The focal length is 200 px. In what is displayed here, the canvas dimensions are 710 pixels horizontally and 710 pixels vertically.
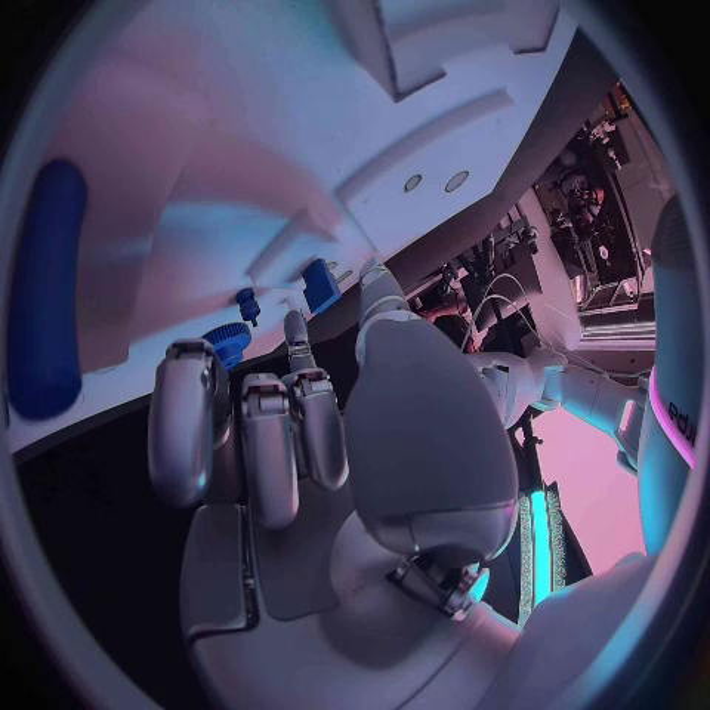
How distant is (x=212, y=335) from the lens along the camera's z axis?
142mm

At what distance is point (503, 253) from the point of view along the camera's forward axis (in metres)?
1.03

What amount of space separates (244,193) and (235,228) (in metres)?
0.02

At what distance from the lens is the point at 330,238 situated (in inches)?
4.83

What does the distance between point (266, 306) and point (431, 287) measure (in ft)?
5.25

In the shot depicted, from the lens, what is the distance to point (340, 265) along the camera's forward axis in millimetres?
165

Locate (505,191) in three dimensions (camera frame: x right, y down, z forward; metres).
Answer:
(0.240, -0.203, 0.212)

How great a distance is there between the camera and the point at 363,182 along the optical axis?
89mm

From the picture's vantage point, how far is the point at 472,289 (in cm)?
113.7

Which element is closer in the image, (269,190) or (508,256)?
(269,190)

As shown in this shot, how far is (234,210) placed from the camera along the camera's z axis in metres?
0.07

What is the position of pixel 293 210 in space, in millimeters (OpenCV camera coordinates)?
(-29, -60, 90)

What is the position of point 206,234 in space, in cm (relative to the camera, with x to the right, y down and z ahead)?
(-6.3, -4.3, 6.8)

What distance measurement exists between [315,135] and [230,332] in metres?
0.14

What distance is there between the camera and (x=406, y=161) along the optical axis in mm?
82

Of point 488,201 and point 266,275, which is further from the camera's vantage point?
point 488,201

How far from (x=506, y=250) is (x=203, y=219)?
154.8 cm

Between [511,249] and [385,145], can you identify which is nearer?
[385,145]

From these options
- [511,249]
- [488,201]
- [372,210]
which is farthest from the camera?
[511,249]

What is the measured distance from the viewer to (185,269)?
0.07 m

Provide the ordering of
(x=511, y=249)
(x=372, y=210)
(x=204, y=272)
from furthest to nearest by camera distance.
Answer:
(x=511, y=249) > (x=372, y=210) > (x=204, y=272)

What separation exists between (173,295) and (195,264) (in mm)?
23

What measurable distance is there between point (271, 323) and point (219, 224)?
0.16 metres
